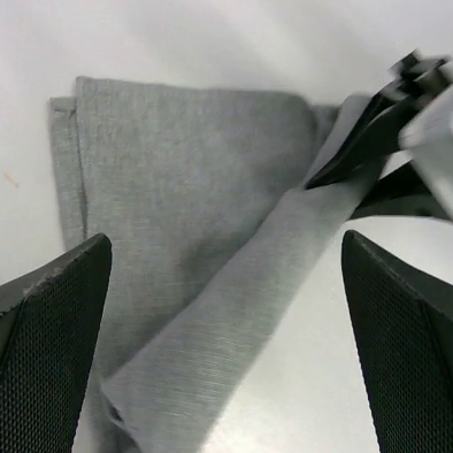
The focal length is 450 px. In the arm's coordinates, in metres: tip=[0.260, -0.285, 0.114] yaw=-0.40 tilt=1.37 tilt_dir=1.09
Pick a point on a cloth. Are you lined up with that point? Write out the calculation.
Cloth: at (191, 176)
Where the gripper would land if lowered vertically: (148, 308)
Error right in the picture: about 0.020 m
Error up in the picture: about 0.082 m
Picture right, in the arm's axes = (cos(yaw), sin(yaw)) = (cos(-0.40), sin(-0.40)) = (0.921, -0.389)
Picture up, in the arm's axes = (-sin(yaw), cos(yaw)) = (0.389, 0.921)
Move = error right * picture right + error up * picture up = 0.020 * (0.921, -0.389) + 0.082 * (0.389, 0.921) = (0.050, 0.068) m
Goal = tip + move = (0.260, -0.285) + (0.050, 0.068) = (0.310, -0.217) m
Length of the move = sqrt(0.050^2 + 0.068^2) = 0.084 m
Lined up (within 0.02 m)? 0.084 >= 0.02, so no
